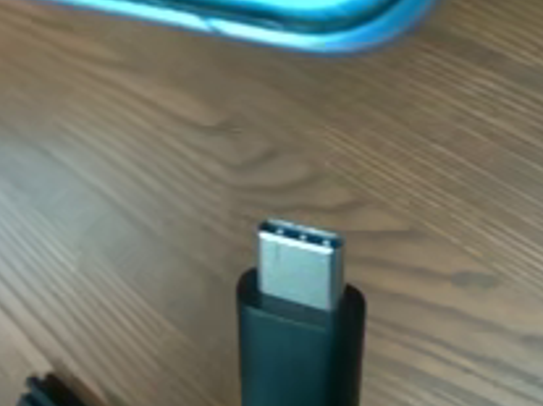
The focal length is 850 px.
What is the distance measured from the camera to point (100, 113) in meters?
0.550

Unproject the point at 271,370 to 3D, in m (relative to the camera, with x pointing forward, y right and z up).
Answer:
(0.085, 0.000, -0.017)

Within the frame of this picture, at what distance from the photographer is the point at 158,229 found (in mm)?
514

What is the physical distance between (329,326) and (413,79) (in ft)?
1.118

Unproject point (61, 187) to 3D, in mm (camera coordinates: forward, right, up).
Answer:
(572, -138, 11)

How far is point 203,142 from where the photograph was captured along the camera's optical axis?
1.618 feet

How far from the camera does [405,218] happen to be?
41.0cm

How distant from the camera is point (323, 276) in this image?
8.2 centimetres

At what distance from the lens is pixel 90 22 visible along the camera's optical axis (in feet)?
1.833

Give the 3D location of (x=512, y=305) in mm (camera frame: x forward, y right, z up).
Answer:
(374, 107, -45)

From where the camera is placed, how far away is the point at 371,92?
42.4 centimetres

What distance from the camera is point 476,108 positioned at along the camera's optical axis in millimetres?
389

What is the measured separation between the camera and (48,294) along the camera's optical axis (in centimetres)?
57.5

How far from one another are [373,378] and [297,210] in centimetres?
9.5

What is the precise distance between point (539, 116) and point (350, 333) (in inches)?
12.21
